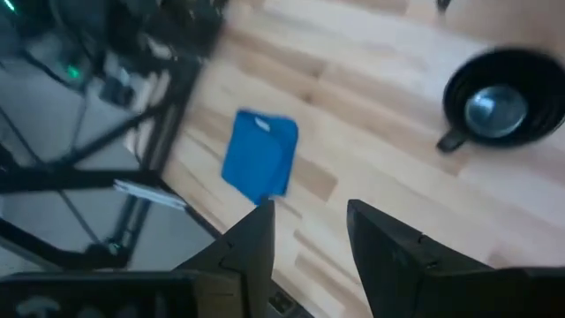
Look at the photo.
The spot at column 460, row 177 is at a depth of 0.39 metres.
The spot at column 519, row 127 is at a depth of 0.35 metres.
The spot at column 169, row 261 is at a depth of 0.69 metres.
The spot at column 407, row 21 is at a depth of 0.43 metres.
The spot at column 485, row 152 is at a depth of 0.38 metres.
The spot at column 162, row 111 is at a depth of 0.64 metres.
